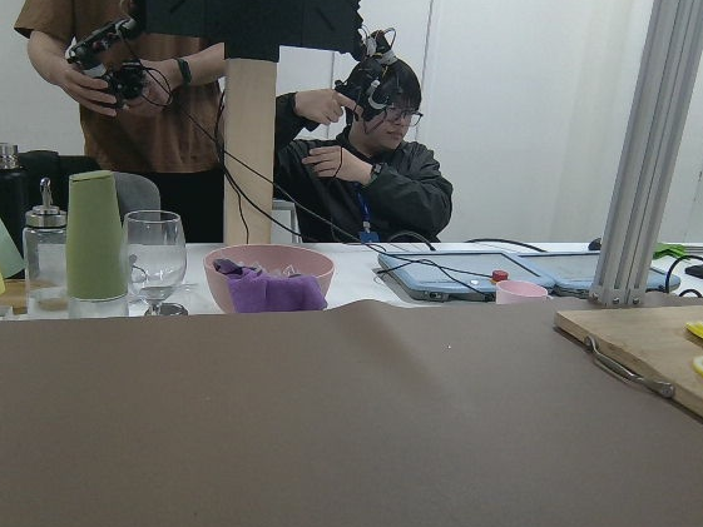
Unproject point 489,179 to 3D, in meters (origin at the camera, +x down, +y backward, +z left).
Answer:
(-0.415, -2.905, -0.681)

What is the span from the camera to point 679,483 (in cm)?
41.3

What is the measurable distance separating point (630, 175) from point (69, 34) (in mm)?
1270

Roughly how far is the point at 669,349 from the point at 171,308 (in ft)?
1.939

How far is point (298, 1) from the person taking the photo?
1.135 metres

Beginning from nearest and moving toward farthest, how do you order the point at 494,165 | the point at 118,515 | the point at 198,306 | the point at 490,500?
1. the point at 118,515
2. the point at 490,500
3. the point at 198,306
4. the point at 494,165

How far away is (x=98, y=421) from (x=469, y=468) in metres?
0.272

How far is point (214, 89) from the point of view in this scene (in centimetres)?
144.9

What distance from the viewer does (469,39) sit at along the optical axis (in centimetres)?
266.1

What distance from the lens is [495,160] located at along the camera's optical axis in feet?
9.478

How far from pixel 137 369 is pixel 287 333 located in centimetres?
15.9

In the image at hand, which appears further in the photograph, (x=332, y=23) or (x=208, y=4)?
(x=332, y=23)

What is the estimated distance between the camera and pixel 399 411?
47.6cm

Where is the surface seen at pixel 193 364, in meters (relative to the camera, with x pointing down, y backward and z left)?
(0.092, -0.524, 0.143)

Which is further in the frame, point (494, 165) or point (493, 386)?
point (494, 165)

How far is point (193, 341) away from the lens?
0.569 metres

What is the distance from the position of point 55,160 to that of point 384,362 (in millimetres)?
1053

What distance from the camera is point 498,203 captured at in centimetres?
296.2

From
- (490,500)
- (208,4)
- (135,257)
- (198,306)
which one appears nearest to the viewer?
(490,500)

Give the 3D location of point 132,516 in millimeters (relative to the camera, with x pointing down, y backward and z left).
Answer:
(149, -337, 129)

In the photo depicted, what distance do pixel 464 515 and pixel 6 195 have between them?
890 millimetres

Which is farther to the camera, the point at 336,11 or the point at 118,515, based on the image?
the point at 336,11

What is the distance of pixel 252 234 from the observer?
1.233 m
